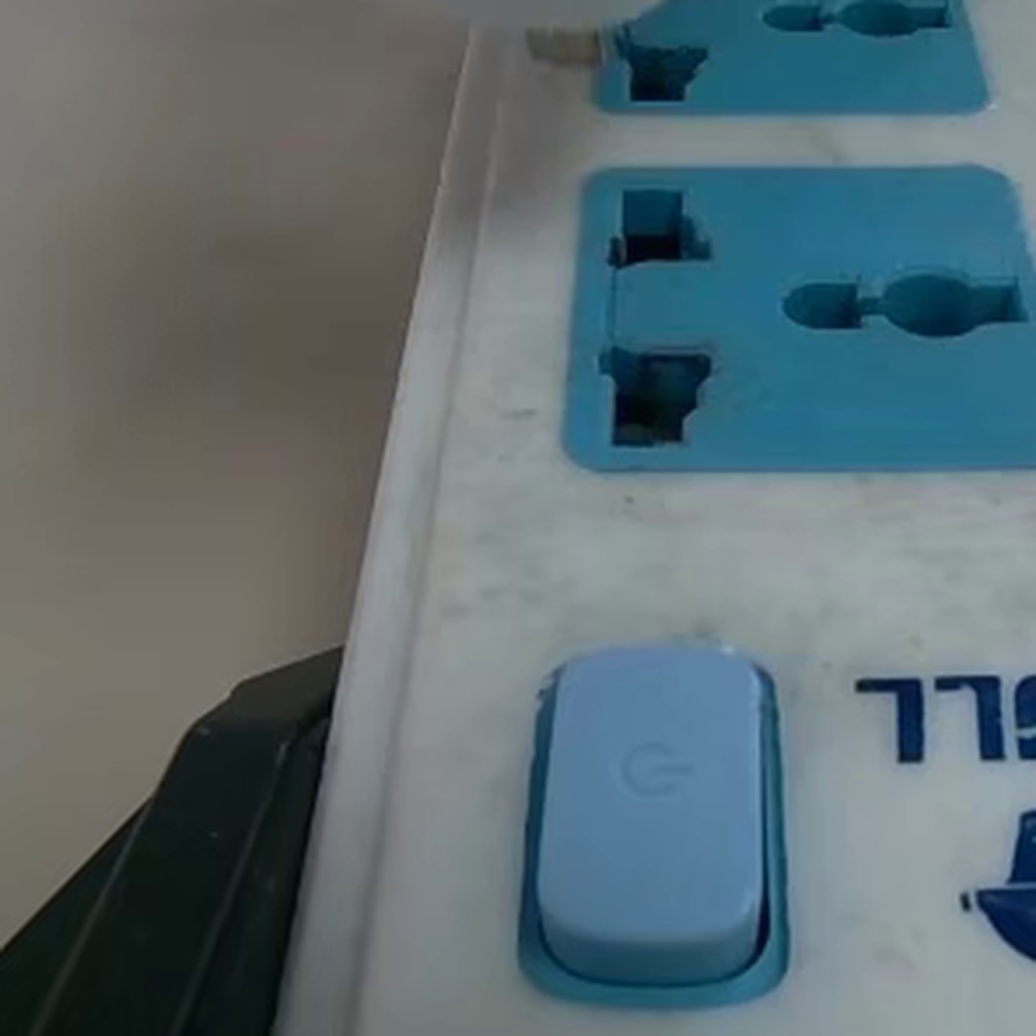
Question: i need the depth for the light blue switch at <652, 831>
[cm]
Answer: 6.5 centimeters, roughly.

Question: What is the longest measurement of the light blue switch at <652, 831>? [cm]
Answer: Around 1.7 centimeters long.

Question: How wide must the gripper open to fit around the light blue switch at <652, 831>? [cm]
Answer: Just about 1.1 centimeters.

